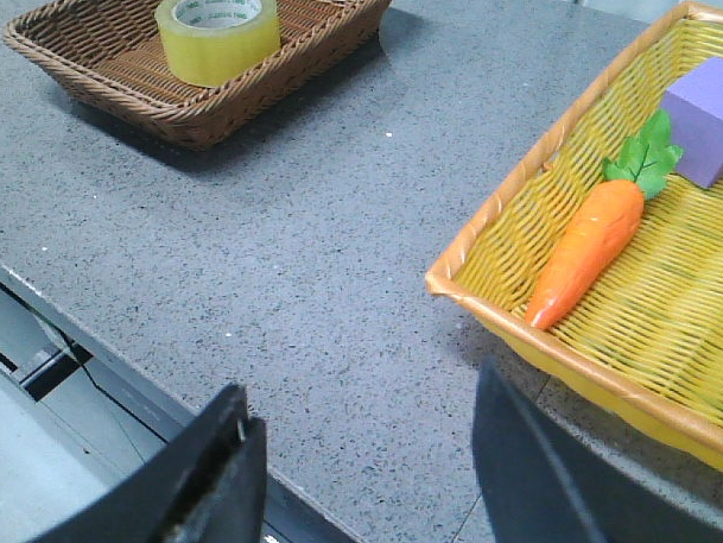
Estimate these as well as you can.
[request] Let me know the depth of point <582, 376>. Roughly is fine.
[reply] About 28 cm
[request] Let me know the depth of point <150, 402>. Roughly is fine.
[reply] About 38 cm
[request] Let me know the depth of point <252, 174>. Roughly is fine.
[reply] About 48 cm
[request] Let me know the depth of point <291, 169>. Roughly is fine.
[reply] About 48 cm
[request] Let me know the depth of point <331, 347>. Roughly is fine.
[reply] About 36 cm
